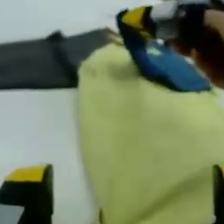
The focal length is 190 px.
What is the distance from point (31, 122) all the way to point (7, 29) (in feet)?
0.78

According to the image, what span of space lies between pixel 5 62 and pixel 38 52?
63 mm

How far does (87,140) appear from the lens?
20.7 centimetres

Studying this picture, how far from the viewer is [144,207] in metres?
0.17

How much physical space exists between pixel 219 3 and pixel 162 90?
194 millimetres

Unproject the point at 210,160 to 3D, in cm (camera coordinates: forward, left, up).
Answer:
(24.4, -14.0, -7.5)

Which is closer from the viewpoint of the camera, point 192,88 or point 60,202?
point 60,202

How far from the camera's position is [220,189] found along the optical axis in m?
0.09

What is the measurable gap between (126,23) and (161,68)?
0.508ft

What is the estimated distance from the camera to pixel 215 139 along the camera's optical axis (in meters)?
0.28

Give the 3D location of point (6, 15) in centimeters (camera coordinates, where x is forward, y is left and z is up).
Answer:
(35.5, 25.8, 21.5)

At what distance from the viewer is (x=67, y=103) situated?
0.816ft

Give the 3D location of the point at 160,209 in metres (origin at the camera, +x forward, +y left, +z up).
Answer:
(0.179, -0.048, -0.106)

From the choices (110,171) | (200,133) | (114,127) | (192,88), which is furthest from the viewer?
(192,88)

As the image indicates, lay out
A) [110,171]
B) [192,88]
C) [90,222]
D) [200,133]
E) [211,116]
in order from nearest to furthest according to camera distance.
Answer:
[90,222] < [110,171] < [200,133] < [211,116] < [192,88]

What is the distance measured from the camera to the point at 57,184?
17.2 centimetres

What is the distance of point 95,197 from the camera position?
0.574 ft

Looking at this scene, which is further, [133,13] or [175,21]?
[133,13]

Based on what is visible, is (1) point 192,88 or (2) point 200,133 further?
(1) point 192,88

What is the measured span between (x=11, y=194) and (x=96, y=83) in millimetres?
224

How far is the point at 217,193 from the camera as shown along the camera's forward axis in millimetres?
87

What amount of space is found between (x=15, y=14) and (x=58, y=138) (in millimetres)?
348

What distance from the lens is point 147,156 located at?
8.60 inches
